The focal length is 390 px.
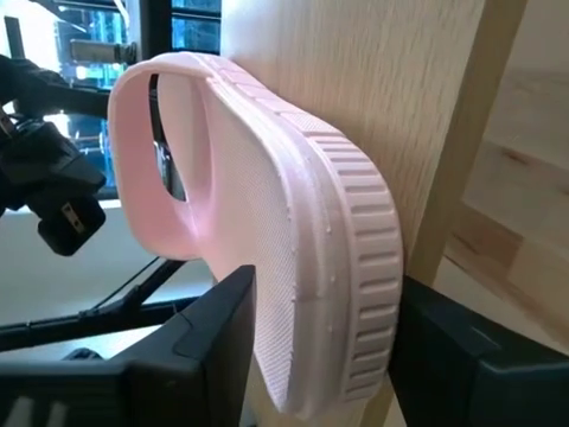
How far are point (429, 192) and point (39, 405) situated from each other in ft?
0.243

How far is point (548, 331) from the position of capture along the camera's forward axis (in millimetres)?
205

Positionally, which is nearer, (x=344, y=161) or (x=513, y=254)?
(x=344, y=161)

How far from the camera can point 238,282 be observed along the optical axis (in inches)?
3.51

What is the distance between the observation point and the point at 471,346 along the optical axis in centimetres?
6.2

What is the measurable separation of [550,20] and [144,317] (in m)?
0.727

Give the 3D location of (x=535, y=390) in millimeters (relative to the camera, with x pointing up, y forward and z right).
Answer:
(-22, 47, 31)

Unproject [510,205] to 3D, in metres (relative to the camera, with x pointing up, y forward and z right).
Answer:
(0.004, 0.219, 0.129)

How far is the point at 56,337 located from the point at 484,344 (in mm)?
765

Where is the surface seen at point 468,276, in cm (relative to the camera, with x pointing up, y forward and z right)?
(-4.1, 24.9, 12.0)

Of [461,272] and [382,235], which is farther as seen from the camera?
[461,272]

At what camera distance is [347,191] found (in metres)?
0.081

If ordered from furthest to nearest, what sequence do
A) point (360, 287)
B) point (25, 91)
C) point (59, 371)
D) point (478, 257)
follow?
point (25, 91), point (478, 257), point (360, 287), point (59, 371)

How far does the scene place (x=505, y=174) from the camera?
22.0 centimetres

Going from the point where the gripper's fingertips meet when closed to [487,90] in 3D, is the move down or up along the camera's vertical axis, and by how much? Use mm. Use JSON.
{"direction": "up", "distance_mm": 42}

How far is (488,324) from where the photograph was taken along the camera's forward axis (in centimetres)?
6.9

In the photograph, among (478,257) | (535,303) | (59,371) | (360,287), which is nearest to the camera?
(59,371)

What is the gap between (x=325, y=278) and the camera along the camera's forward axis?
0.076 m

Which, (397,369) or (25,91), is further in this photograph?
(25,91)

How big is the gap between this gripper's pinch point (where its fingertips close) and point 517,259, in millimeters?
164

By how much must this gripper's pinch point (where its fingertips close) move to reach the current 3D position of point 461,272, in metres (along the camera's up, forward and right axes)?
(-0.020, 0.146, 0.108)

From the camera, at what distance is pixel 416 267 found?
0.089 metres

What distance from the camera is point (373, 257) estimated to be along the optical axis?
0.079m

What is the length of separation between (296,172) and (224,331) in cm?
3.6

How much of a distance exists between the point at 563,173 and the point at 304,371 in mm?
182

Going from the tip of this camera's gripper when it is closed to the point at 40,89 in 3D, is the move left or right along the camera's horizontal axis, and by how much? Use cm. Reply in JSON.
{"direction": "left", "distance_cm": 23.3}
